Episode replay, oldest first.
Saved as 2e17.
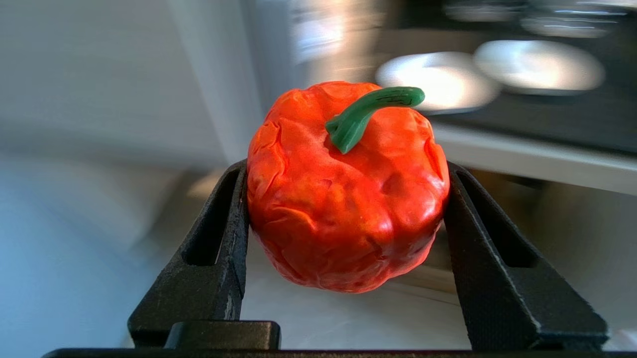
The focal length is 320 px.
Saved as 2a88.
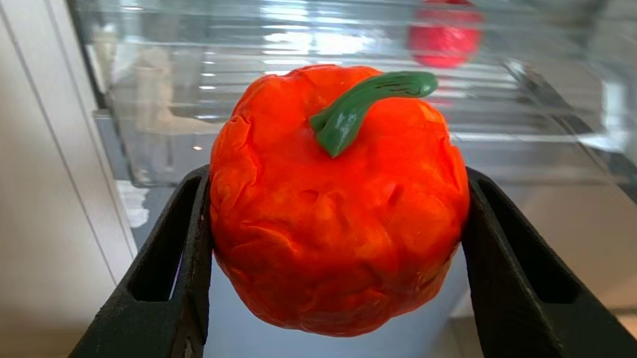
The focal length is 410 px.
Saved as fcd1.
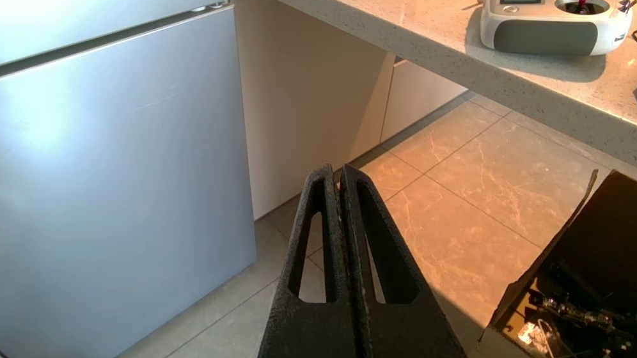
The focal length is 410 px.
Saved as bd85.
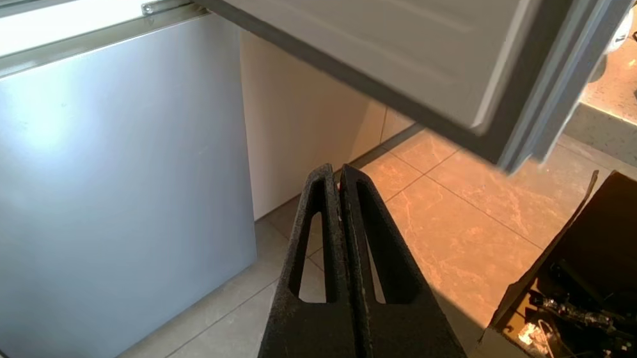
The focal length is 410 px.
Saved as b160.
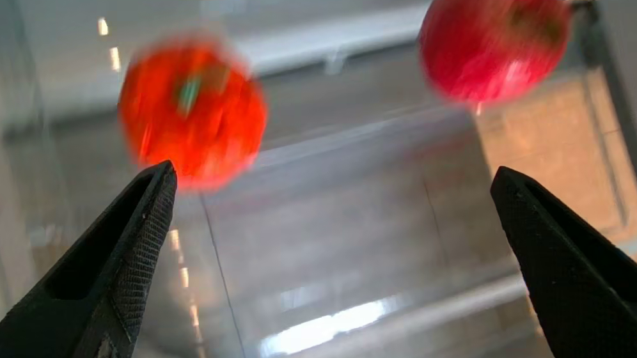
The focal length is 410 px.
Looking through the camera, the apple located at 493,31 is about 0.225m away.
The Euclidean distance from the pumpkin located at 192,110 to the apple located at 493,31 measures 0.163m.
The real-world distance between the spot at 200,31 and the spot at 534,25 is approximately 0.205m.
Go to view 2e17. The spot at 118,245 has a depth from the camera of 0.432m.
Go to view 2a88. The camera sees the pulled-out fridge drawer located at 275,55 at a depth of 0.505m.
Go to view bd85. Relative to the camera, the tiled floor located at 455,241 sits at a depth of 1.344m.
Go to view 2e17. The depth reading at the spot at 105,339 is 0.522m.
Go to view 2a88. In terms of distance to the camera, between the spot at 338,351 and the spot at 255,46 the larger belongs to the spot at 338,351.
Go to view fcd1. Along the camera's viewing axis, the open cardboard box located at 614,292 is 1.102m out.
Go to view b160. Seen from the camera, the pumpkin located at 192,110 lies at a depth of 0.209m.
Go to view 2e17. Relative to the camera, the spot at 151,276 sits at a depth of 0.506m.
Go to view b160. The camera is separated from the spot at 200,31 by 0.283m.
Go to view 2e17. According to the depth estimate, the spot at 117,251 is 0.436m from the camera.
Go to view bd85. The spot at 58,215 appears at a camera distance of 0.698m.
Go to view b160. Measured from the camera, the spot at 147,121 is 0.209m away.
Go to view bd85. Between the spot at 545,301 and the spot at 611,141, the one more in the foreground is the spot at 611,141.
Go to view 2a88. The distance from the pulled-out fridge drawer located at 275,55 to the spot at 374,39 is 0.125m.
